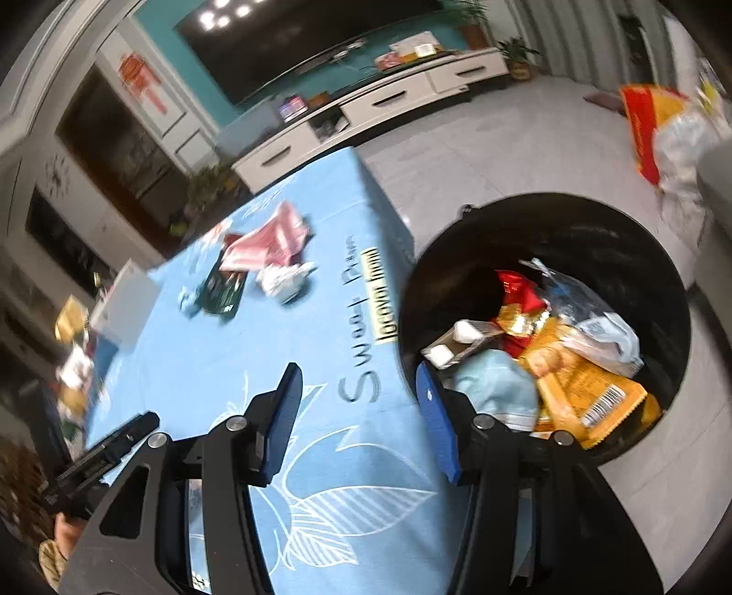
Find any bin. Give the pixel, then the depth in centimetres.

(545,215), 21.0 cm

